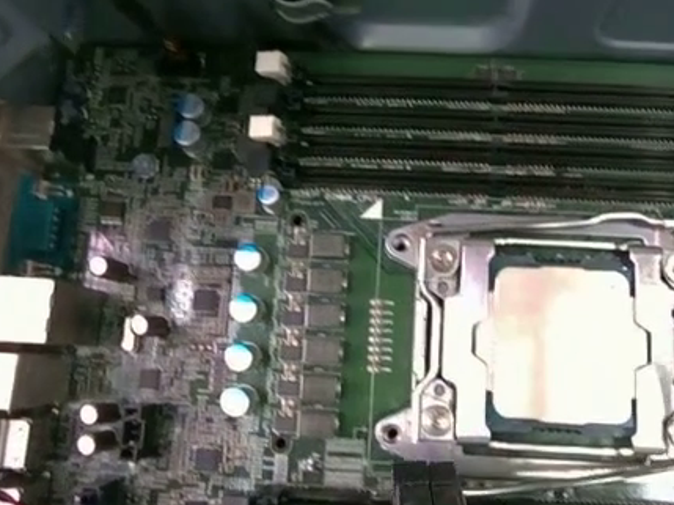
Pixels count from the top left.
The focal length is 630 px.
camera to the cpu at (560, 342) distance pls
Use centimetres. It's about 17.1 cm away.
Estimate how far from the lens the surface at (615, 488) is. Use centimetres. Looks like 16.9 cm.
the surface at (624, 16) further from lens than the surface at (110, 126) No
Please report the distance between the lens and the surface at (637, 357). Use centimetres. That's 17.0 cm.
